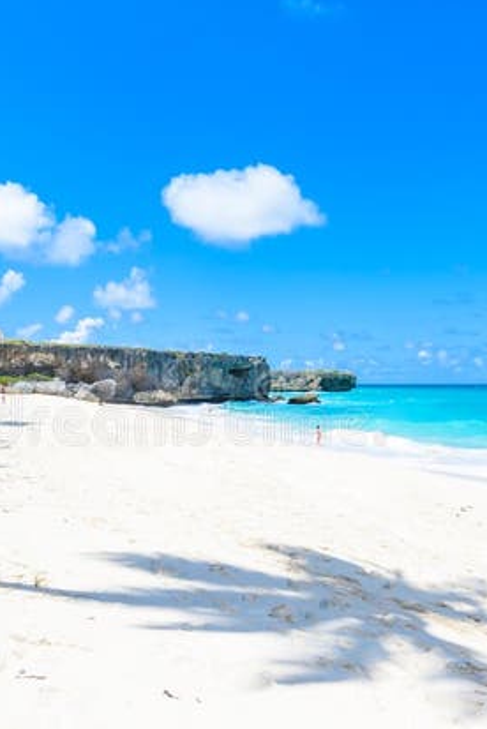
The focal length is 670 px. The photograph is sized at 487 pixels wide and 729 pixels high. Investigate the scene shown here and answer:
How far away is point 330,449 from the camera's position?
26.0 metres

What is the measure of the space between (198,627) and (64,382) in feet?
218

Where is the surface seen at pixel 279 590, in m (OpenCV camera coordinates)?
(0.31, 2.07, 5.96)

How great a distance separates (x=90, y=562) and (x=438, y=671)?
3.11 meters

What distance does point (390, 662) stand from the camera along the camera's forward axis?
4663mm

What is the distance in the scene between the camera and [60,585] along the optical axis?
526 cm

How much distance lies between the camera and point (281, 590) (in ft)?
19.6

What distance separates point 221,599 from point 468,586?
10.7 ft

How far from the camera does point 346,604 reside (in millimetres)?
5833

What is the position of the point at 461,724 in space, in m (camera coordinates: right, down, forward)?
(1.28, 2.14, 3.93)

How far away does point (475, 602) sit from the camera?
22.3 feet

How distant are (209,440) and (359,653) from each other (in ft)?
61.5

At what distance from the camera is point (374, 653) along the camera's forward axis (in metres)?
4.77

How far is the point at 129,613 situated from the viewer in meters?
4.84

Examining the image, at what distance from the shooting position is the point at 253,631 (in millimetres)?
4826

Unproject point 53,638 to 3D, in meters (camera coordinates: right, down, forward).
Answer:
(-1.24, 1.80, 4.15)

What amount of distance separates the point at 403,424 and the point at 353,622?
4936cm
